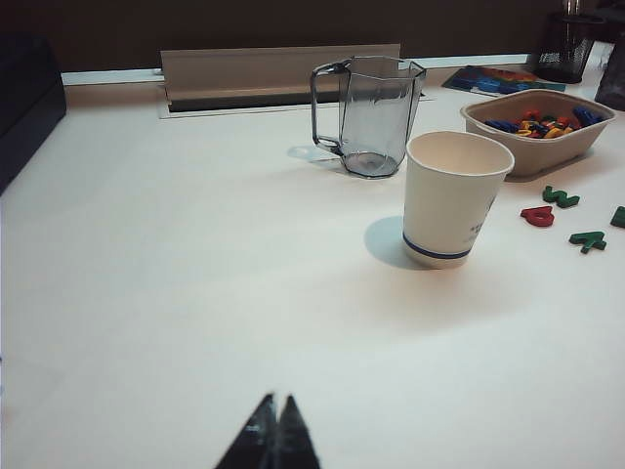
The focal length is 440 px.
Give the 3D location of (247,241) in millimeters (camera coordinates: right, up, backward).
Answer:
(-59, -5, -355)

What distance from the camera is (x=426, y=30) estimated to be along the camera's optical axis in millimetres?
755

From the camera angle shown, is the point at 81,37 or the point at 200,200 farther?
the point at 81,37

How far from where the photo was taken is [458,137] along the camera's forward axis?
33.8 centimetres

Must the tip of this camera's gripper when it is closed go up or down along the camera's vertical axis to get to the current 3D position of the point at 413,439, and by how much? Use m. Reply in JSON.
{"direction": "down", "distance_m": 0.065}

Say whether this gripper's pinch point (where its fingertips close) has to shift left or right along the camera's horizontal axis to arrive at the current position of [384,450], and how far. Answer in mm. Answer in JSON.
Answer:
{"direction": "right", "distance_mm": 41}

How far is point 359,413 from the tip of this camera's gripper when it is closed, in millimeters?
155

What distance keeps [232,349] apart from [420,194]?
160mm

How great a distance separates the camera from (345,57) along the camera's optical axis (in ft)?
2.28

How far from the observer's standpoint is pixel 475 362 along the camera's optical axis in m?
0.27

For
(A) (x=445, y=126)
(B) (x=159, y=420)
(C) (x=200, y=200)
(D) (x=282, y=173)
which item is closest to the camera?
(B) (x=159, y=420)

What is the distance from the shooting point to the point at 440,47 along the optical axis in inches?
30.77

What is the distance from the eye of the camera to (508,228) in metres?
0.39

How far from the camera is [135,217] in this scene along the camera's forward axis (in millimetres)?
377

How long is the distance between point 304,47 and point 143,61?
235mm

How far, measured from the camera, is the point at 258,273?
325 mm

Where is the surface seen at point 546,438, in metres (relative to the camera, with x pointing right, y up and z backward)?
(0.116, -0.104, -0.229)

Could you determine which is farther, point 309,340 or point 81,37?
point 81,37

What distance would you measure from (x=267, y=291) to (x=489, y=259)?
0.18 metres

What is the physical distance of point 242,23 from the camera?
65.5cm

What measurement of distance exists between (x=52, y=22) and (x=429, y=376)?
639 millimetres

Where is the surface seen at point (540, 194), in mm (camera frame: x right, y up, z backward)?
(217, 40, -440)

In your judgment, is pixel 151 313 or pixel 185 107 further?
pixel 185 107

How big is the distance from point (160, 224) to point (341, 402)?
0.22 m

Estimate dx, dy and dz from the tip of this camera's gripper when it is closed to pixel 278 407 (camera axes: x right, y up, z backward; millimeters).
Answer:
(-13, -54, -142)

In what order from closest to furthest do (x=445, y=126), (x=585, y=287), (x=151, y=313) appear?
(x=151, y=313) → (x=585, y=287) → (x=445, y=126)

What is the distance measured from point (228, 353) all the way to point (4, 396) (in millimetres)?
118
